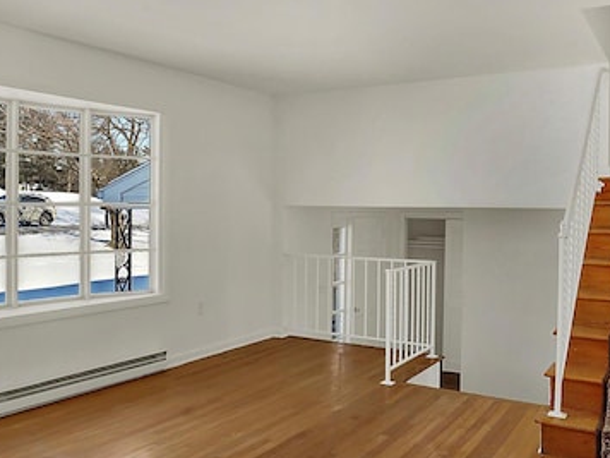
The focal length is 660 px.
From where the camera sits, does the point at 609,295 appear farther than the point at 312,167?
No

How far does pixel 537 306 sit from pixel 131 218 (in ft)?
14.4

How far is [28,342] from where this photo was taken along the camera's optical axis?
4398mm

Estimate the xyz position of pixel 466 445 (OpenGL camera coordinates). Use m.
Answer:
(0.92, -1.24, -3.92)

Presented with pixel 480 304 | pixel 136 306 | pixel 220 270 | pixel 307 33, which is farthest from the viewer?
pixel 480 304

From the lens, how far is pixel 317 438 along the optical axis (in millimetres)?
3993

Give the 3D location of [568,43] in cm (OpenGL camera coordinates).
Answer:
(184, 131, -482)

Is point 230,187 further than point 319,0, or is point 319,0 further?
point 230,187

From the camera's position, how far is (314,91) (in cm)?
667

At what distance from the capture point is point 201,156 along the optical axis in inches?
233

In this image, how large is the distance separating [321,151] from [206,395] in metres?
2.90

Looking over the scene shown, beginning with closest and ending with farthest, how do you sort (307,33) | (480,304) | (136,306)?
(307,33) < (136,306) < (480,304)

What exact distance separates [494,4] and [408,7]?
18.9 inches

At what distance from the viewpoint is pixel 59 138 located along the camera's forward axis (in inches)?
192

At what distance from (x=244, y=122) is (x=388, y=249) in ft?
14.0

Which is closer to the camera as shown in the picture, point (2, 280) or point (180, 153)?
point (2, 280)

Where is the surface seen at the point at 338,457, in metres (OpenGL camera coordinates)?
(0.18, -1.26, -3.69)

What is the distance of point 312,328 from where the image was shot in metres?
7.06

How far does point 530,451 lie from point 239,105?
4.02 metres

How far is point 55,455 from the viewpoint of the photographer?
11.7 ft

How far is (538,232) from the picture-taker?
7.20 metres

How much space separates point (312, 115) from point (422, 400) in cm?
317

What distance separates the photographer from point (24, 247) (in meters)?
4.61
